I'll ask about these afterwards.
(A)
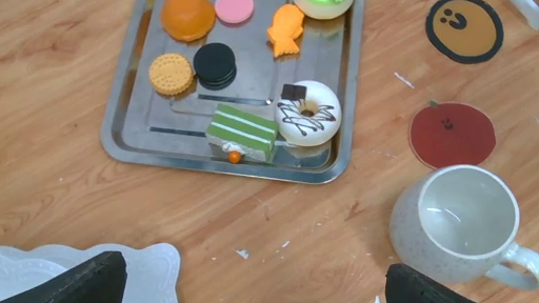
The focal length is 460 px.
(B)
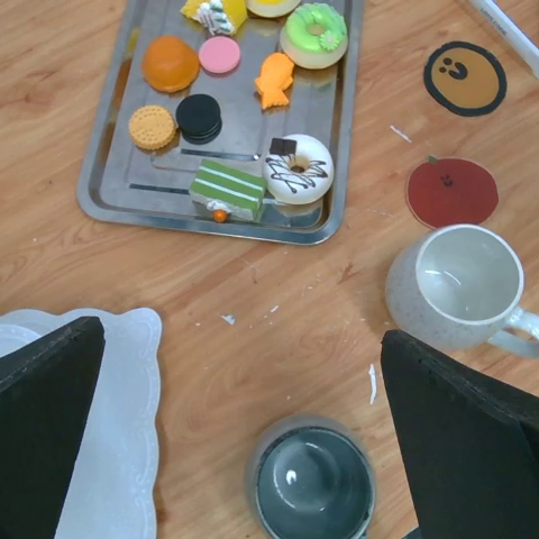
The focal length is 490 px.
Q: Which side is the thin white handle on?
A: right
